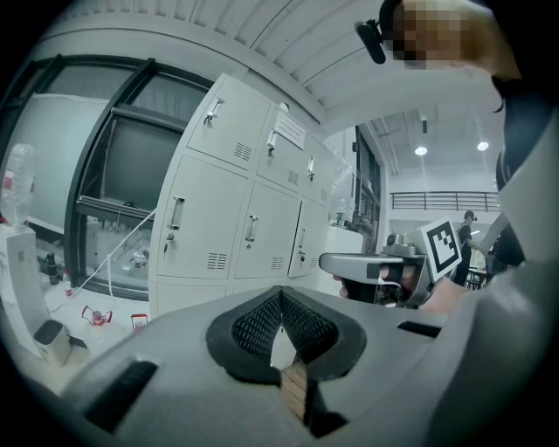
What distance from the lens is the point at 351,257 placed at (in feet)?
0.465

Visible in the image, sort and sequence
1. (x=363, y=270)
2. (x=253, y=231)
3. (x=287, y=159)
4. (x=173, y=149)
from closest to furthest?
1. (x=363, y=270)
2. (x=253, y=231)
3. (x=287, y=159)
4. (x=173, y=149)

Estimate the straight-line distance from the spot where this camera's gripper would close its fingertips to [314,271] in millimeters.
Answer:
794

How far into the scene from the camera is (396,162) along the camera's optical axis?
14.578ft

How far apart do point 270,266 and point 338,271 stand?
50.5 cm

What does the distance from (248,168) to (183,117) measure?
1058 millimetres

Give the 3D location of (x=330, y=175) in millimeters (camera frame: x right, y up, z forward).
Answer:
(374, 332, 910)

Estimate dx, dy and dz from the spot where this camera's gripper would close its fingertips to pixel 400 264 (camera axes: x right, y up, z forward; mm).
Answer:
(131, 3, 7)

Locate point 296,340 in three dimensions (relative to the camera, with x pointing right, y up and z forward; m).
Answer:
(0.013, -0.090, 0.079)

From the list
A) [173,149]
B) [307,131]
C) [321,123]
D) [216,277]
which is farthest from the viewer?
[321,123]

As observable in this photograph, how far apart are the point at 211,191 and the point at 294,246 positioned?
1.592 feet

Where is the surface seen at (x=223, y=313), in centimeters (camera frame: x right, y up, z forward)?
(-3.2, -5.3, 6.3)

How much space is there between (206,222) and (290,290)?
43.6 cm

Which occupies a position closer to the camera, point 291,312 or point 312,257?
point 291,312

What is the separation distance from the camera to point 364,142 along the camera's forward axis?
12.407ft

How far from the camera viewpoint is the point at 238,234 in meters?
0.515

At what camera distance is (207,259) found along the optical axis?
440mm

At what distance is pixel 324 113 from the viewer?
1.460 meters

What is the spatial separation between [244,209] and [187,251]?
26.5 centimetres

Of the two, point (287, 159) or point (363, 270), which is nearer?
point (363, 270)

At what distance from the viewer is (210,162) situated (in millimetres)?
434

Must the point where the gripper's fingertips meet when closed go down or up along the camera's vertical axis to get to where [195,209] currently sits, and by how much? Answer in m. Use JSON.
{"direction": "up", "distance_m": 0.094}

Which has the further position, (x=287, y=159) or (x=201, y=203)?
(x=287, y=159)

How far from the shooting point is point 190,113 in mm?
878

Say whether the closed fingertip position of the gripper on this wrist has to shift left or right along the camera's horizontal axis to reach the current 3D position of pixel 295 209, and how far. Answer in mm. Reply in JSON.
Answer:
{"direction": "right", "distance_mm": 77}

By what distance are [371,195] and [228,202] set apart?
184.18 inches

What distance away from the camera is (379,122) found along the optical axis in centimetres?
312.0
